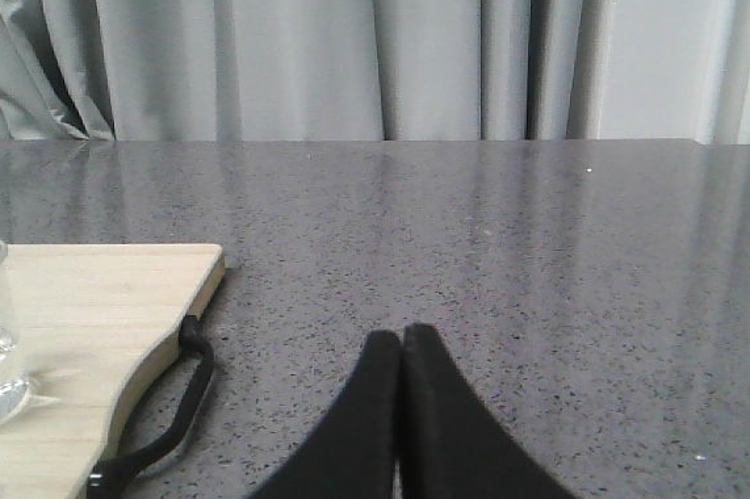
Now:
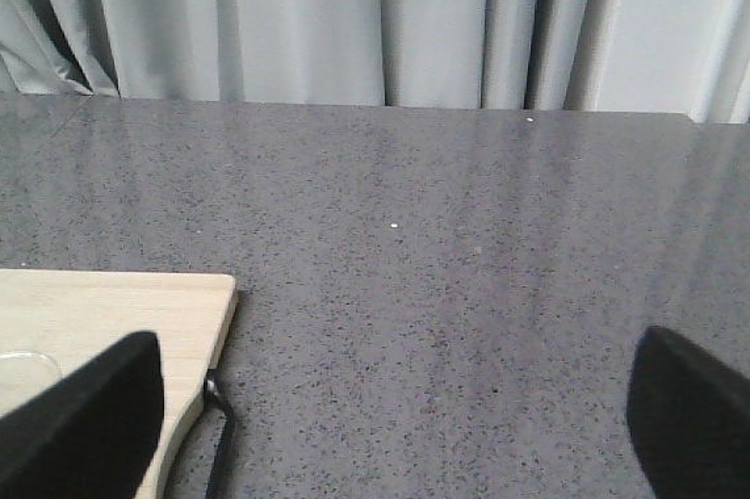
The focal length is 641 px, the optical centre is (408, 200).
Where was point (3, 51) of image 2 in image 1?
[0, 98]
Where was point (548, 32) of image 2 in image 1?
[544, 60]
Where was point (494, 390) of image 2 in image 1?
[515, 337]
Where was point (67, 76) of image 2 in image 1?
[63, 120]
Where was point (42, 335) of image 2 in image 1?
[2, 291]
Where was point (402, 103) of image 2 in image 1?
[402, 138]
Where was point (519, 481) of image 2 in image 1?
[553, 411]
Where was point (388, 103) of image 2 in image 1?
[387, 139]
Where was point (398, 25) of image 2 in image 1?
[395, 58]
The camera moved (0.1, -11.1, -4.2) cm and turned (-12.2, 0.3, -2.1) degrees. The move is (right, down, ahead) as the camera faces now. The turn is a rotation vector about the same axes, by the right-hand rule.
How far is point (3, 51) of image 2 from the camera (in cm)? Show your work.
In image 1: (0, 98)
Lens distortion: small
Without the rotation = (0, 98) rotated by (12.2, -0.3, 2.1) degrees = (-24, -66)
Shift in y = -66 - 51 = -117 px
Pixels from centre = -66 - 200 = -266 px
Depth = (focal length * move down - pixels from centre * move ahead) / shift = (641 * (-11.1) - (-266) * (-4.2)) / (-117) = (-7115.1 - 1117.2) / (-117) = -8232.3 / (-117) = 70.4 cm
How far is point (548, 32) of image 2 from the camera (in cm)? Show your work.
In image 1: (544, 60)
Lens distortion: small
Without the rotation = (544, 60) rotated by (12.2, -0.3, 2.1) degrees = (558, -86)
Shift in y = -86 - 32 = -118 px
Pixels from centre = -86 - 200 = -286 px
Depth = (focal length * move down - pixels from centre * move ahead) / shift = (641 * (-11.1) - (-286) * (-4.2)) / (-118) = (-7115.1 - 1201.2) / (-118) = -8316.3 / (-118) = 70.5 cm
